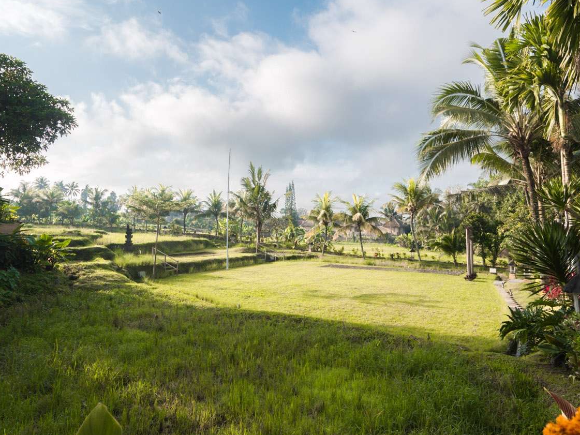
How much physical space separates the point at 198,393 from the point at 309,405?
1283 mm

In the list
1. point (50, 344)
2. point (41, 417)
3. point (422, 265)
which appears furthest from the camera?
point (422, 265)

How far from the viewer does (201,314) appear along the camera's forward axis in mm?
8570

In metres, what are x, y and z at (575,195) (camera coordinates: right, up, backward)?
(5.19, 0.42, -7.16)

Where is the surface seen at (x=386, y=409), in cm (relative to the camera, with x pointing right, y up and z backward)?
(96, -194, -403)

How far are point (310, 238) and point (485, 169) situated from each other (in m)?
24.5

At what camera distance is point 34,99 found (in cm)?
1986

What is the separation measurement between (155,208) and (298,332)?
29.8m

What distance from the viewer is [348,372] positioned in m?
5.12

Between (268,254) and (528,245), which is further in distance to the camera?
(268,254)

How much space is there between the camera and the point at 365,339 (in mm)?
6958

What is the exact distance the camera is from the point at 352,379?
496 cm

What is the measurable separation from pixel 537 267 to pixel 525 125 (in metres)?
3.81

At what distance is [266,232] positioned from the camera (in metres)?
45.2

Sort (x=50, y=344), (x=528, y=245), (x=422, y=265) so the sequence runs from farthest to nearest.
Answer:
1. (x=422, y=265)
2. (x=528, y=245)
3. (x=50, y=344)

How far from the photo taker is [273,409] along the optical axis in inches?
162

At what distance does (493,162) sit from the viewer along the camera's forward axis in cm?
1127

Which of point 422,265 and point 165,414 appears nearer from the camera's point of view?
point 165,414

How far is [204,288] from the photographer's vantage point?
1387cm

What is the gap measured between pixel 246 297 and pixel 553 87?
9.31m

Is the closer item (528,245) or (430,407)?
(430,407)

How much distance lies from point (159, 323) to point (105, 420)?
23.3 feet

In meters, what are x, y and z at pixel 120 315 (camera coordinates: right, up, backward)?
(-3.49, -1.99, -7.81)
